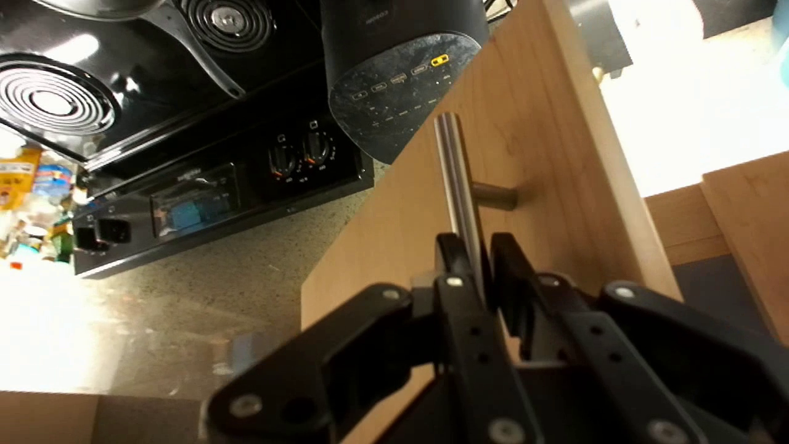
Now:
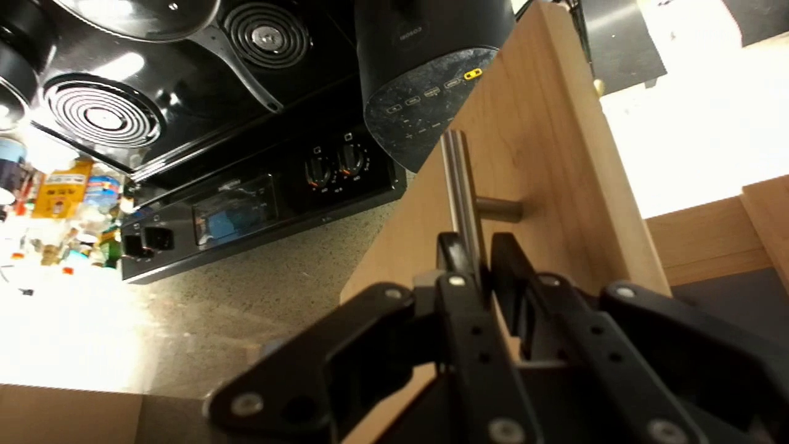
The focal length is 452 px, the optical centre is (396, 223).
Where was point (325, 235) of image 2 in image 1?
[291, 227]
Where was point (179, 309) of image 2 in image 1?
[137, 305]
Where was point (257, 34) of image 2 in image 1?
[217, 16]
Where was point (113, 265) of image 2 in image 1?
[66, 259]
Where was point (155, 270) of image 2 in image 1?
[111, 264]
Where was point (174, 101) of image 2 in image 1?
[130, 86]
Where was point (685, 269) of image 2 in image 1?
hidden
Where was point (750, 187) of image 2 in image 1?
[710, 174]
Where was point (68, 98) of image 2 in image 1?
[11, 80]
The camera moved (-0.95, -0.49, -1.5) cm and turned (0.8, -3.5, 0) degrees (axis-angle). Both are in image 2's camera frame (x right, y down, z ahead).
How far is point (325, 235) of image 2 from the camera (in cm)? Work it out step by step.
Match in image 1: (291, 227)
Lens distortion: small
Corrected for the turn = (291, 227) rotated by (-0.8, 3.5, 0) degrees = (320, 233)
Shift in x = 320 - 325 = -5 px, too small to triangulate
Depth: about 97.5 cm
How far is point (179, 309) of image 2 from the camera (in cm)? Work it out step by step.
Match in image 1: (137, 305)
Lens distortion: small
Corrected for the turn = (137, 305) rotated by (-0.8, 3.5, 0) degrees = (172, 309)
Shift in x = 172 - 179 = -7 px, too small to triangulate
Depth: about 118.1 cm
